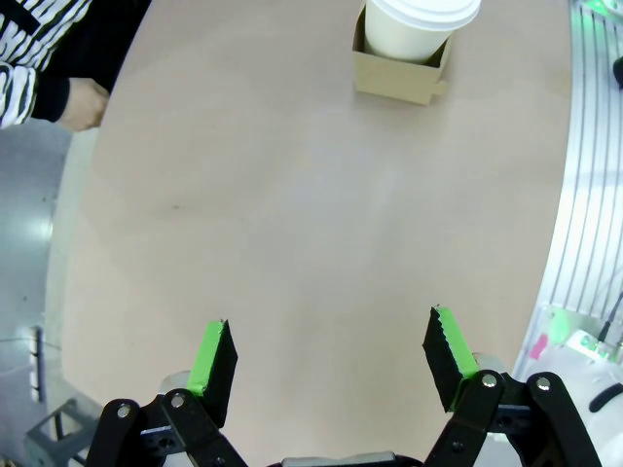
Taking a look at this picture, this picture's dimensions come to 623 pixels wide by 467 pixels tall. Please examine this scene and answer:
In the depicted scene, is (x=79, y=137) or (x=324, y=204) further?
(x=79, y=137)

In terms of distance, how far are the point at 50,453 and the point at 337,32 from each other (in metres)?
1.964

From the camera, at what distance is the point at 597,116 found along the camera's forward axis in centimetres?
44.6

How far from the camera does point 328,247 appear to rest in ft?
1.241

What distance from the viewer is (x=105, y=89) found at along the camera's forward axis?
491 mm

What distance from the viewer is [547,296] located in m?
0.461

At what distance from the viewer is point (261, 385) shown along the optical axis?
0.390m

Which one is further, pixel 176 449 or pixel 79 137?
pixel 79 137

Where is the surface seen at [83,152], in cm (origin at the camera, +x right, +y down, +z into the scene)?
(-114.8, -43.5, 148.5)

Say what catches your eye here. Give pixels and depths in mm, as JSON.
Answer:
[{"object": "carrier", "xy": [398, 76], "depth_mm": 310}]

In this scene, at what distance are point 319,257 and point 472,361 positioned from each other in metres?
0.283

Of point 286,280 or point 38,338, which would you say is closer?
point 286,280

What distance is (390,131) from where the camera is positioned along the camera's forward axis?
14.44 inches

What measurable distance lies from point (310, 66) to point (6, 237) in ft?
7.486

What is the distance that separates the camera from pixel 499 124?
13.60 inches

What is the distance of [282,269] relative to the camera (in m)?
0.387

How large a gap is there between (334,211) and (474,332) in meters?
0.205

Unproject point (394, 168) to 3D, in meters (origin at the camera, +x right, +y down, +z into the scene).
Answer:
(0.089, -0.075, 0.366)
